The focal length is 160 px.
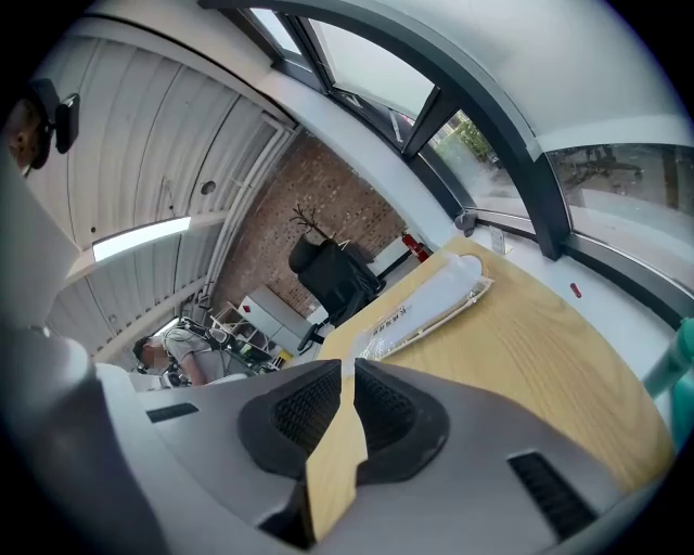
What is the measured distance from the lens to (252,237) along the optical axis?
9.034 ft

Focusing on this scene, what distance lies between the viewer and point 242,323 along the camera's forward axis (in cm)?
344.4

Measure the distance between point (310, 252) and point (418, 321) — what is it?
92.0 cm

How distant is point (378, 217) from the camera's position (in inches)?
92.32

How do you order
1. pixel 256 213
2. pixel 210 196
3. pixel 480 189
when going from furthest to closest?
pixel 256 213
pixel 210 196
pixel 480 189

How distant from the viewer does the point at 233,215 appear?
2.239 meters

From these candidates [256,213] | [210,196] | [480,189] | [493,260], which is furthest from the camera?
[256,213]

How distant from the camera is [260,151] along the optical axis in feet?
6.680

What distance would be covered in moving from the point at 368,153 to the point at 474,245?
1203 mm

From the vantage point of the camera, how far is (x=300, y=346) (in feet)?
3.647

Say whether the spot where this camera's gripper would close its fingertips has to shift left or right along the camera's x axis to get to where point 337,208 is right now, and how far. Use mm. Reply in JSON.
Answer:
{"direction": "left", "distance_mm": 172}

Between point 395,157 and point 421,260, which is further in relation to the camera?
point 421,260

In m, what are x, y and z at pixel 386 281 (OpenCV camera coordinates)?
(0.575, 0.023, 2.519)

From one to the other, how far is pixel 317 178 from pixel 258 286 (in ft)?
7.891

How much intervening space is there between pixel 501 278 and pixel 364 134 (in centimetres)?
140.1

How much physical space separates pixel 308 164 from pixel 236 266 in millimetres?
2445

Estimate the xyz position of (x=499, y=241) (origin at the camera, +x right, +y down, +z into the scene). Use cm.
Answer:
(70.7, -18.3, 60.9)

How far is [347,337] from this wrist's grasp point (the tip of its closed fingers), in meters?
0.428

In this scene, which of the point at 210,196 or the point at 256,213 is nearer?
the point at 210,196

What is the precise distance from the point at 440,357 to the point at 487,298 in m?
0.116

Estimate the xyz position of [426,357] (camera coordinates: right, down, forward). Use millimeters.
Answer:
(122, 123, 233)

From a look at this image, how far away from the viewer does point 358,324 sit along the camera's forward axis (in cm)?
52.0

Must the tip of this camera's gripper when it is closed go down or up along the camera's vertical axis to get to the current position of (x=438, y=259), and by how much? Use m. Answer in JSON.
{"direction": "up", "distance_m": 0.107}

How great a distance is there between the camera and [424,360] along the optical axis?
23.2 cm

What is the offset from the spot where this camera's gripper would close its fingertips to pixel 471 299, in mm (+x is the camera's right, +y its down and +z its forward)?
(191, -23, 110)

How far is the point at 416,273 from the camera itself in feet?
1.462
